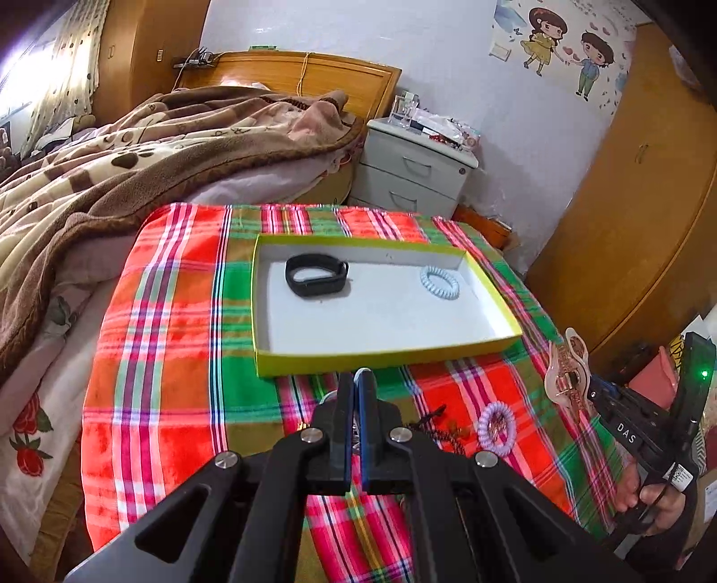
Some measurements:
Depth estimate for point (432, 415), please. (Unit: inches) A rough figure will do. Its depth is about 8 in.
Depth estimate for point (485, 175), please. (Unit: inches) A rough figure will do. Its depth is about 39 in.
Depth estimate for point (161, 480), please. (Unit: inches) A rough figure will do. Its depth is about 5 in.
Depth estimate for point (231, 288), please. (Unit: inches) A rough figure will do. Its depth is about 10 in.
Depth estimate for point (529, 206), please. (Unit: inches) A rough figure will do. Its depth is about 46 in.
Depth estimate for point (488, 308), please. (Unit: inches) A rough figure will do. Its depth is about 13 in.
